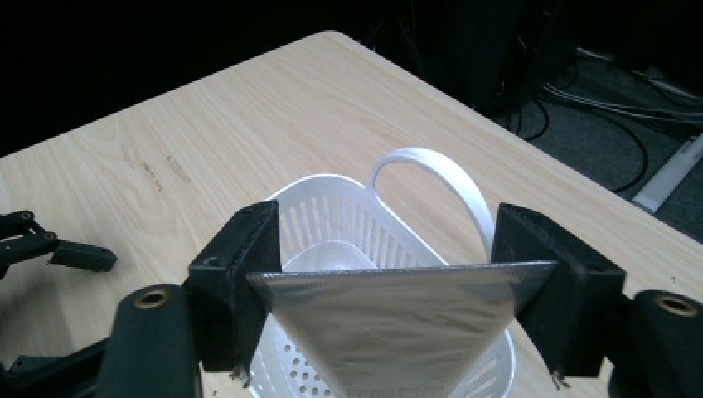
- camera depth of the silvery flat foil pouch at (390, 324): 77 mm
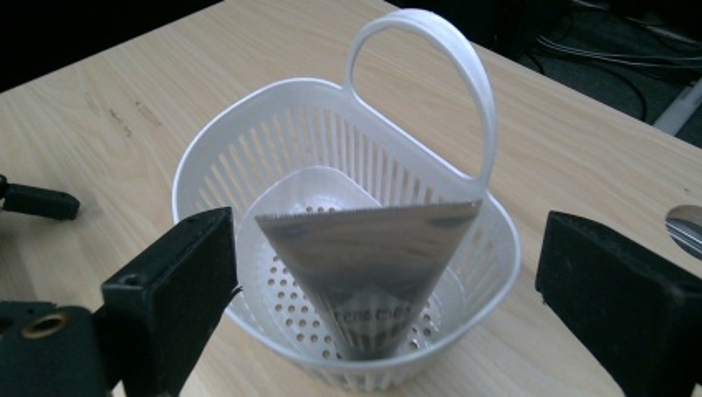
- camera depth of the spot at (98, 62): 398 mm
